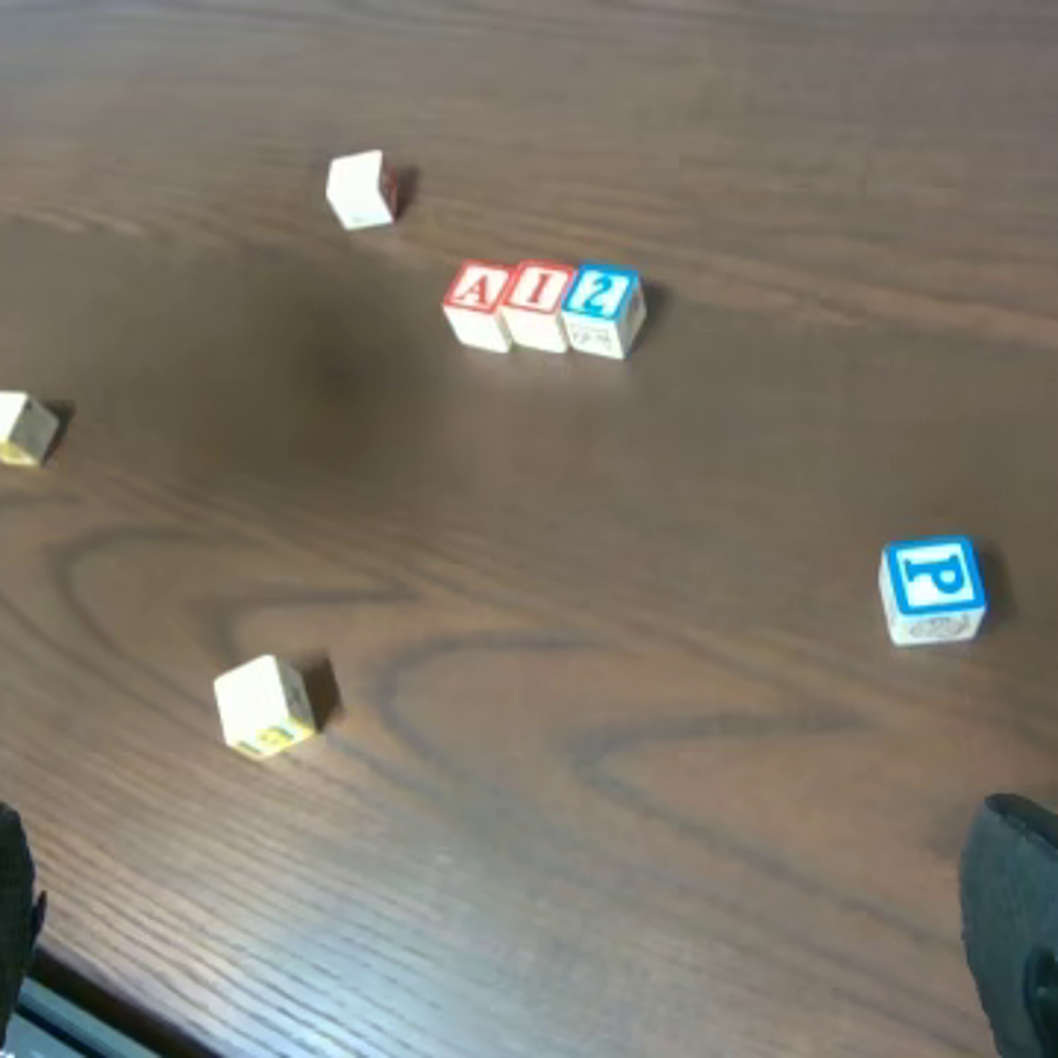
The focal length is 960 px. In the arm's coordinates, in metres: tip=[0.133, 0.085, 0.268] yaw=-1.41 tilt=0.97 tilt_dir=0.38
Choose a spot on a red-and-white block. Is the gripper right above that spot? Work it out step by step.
Red-and-white block: pixel (474, 298)
Spot straight below the gripper: (725, 1001)
Offset right in the image: about -0.083 m
Offset up in the image: about 0.309 m
Image right, in the arm's axes = (cos(yaw), sin(yaw)) = (cos(-1.41), sin(-1.41)) = (0.160, -0.987)
Image up, in the arm's axes = (-sin(yaw), cos(yaw)) = (0.987, 0.160)
Move = offset right * image right + offset up * image up = -0.083 * (0.160, -0.987) + 0.309 * (0.987, 0.160) = (0.292, 0.131) m
Target = tip + move = (0.133, 0.085) + (0.292, 0.131) = (0.425, 0.216) m
Distance to move = sqrt(0.292^2 + 0.131^2) = 0.320 m
Lined up (within 0.02 m)? 0.320 >= 0.02, so no
